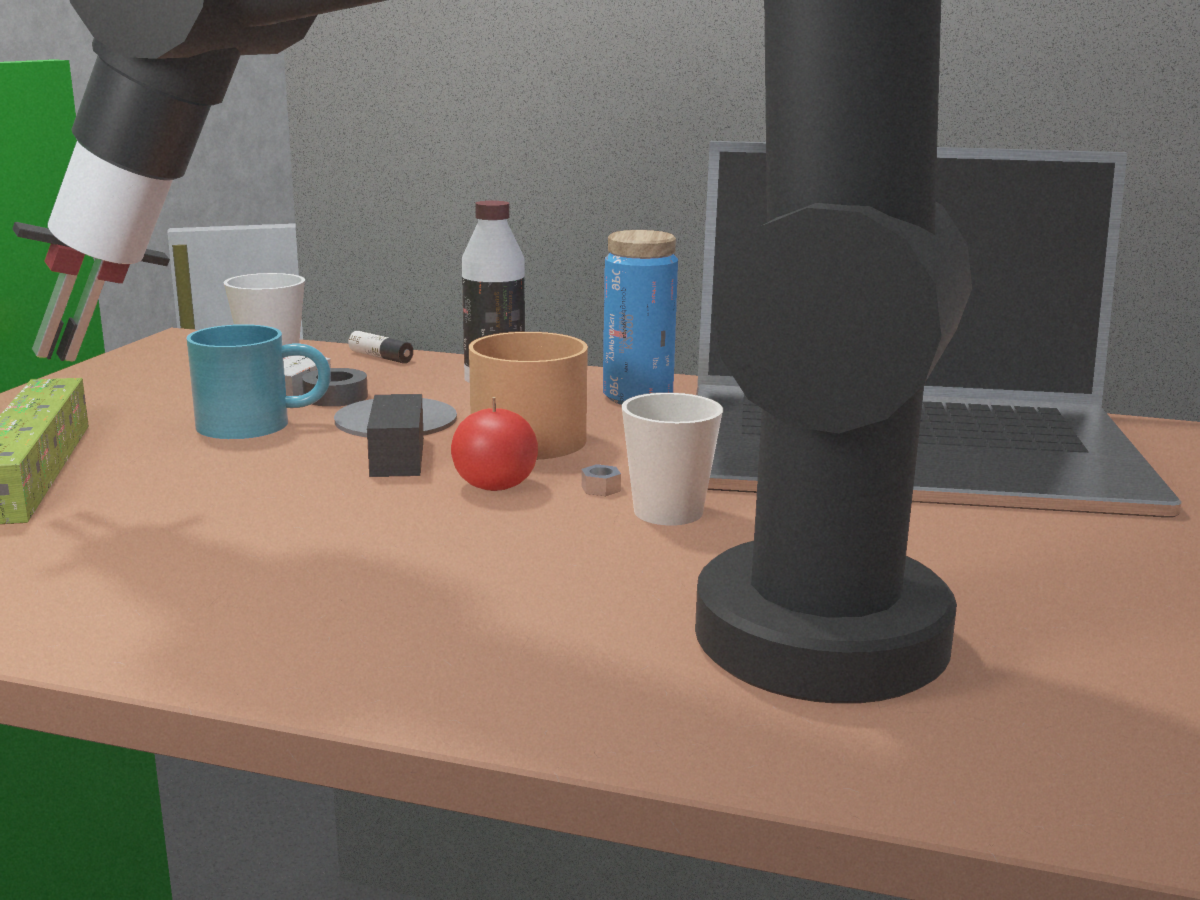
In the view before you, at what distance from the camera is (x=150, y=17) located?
0.698 m

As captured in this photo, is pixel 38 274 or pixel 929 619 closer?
pixel 929 619

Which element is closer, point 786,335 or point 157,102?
point 786,335

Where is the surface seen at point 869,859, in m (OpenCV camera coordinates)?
(0.114, 0.173, 0.520)

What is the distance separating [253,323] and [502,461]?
424 mm

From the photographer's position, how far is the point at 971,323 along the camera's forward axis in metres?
1.061

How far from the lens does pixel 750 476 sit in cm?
88.1

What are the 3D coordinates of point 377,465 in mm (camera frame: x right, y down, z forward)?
(-162, 11, 900)

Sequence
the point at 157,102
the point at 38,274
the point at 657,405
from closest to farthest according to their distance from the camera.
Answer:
the point at 157,102 < the point at 657,405 < the point at 38,274

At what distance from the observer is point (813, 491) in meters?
0.608

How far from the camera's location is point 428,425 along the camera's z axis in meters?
1.004

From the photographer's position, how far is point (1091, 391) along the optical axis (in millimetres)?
1057

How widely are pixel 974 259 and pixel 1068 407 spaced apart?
0.149m

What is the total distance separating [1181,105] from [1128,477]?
54.9 centimetres

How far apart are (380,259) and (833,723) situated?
1.087 metres

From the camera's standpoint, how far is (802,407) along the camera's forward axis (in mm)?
579

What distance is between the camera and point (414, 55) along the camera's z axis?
4.750ft
